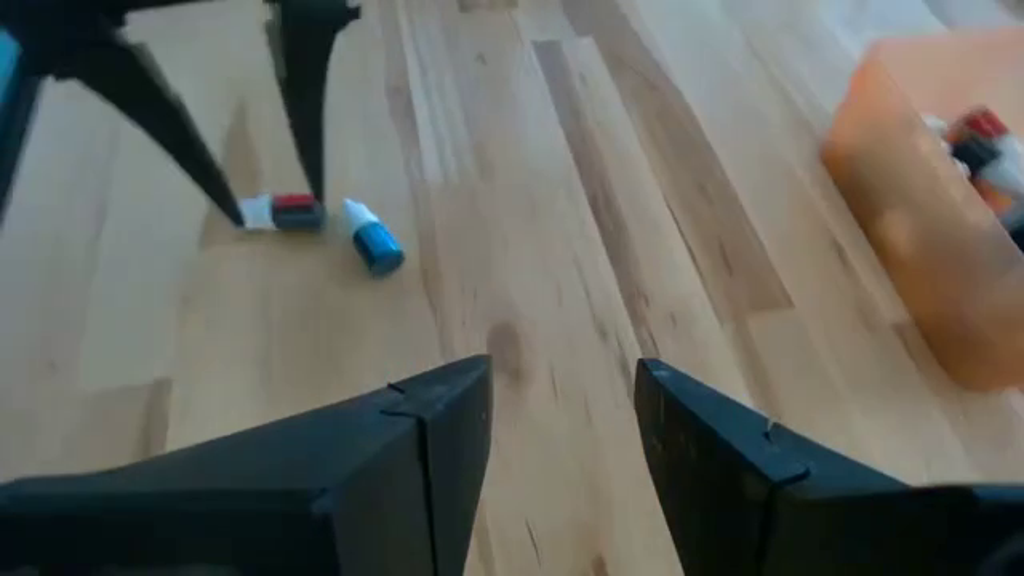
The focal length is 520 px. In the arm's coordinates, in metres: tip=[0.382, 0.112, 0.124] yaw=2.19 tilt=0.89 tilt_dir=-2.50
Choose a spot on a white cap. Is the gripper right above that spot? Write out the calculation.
White cap: at (360, 216)
Where the gripper would land: (556, 490)
Gap right in the picture ≈ -0.096 m
Gap up in the picture ≈ 0.129 m
Picture right, in the arm's axes = (cos(yaw), sin(yaw)) = (cos(2.19), sin(2.19)) = (-0.580, 0.814)
Picture up, in the arm's axes = (-sin(yaw), cos(yaw)) = (-0.814, -0.580)
Move = gap right × picture right + gap up × picture up = -0.096 × (-0.580, 0.814) + 0.129 × (-0.814, -0.580) = (-0.049, -0.153) m
Goal = tip + move = (0.382, 0.112) + (-0.049, -0.153) = (0.333, -0.041) m
Distance to move = √((-0.049)² + (-0.153)²) = 0.161 m
Lined up (within 0.02 m)? 0.161 ≥ 0.02, so no
